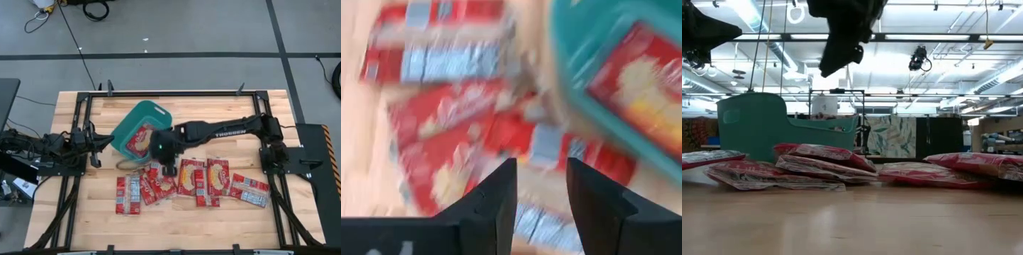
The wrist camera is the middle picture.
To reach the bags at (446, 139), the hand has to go left.
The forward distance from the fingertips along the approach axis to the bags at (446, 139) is 124 millimeters.
